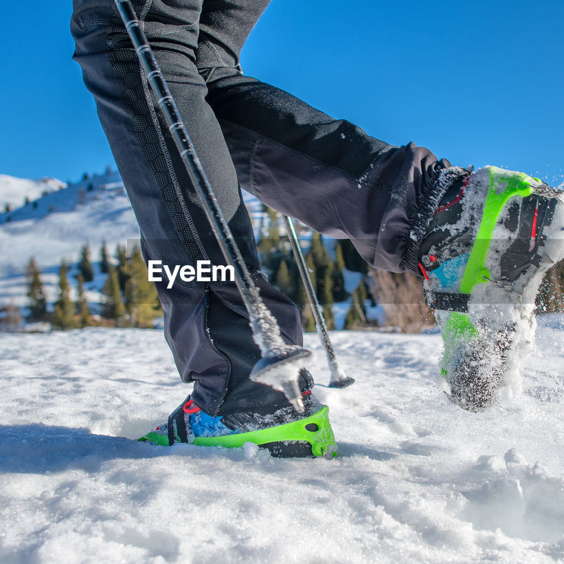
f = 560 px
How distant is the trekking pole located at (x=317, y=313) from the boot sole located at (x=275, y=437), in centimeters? 33.6 centimeters
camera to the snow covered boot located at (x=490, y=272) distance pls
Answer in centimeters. 66.6 centimeters
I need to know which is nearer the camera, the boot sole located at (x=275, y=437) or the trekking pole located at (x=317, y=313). the boot sole
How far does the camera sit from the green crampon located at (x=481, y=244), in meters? 0.660 meters
